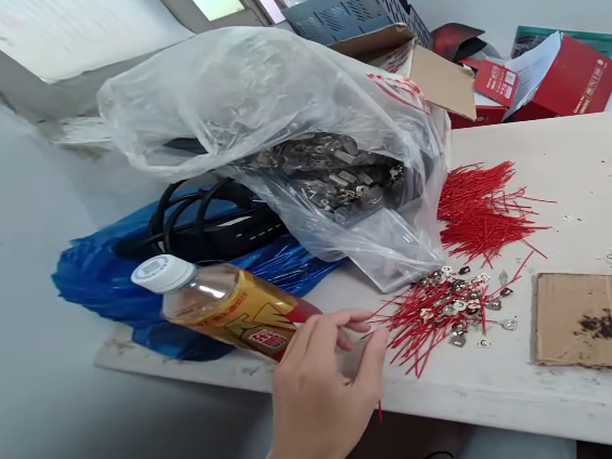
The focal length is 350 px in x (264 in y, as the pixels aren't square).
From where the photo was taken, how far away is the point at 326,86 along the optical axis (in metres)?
0.347

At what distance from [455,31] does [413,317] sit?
1.140 meters

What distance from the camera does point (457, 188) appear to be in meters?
0.451

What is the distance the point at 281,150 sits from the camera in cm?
44.1

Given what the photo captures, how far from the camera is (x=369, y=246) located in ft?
1.184

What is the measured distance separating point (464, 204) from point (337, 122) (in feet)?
0.689

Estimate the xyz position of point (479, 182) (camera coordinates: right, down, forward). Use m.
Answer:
(0.235, -0.089, 0.443)

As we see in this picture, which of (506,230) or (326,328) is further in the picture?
(506,230)

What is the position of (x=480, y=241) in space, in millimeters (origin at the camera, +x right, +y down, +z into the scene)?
(196, 20, 367)

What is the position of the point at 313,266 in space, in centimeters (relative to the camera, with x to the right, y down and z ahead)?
(1.2, 5.7, 43.9)

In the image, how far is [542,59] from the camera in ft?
2.799

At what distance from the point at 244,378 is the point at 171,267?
0.217 meters

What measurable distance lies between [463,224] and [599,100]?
34.68 inches

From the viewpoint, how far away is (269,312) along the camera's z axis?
0.324m

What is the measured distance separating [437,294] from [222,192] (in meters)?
0.273

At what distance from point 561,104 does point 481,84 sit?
23.9 centimetres

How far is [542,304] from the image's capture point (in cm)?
27.2

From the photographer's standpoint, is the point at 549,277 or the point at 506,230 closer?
the point at 549,277

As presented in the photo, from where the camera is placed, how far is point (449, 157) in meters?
0.539

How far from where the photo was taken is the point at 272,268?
0.417m
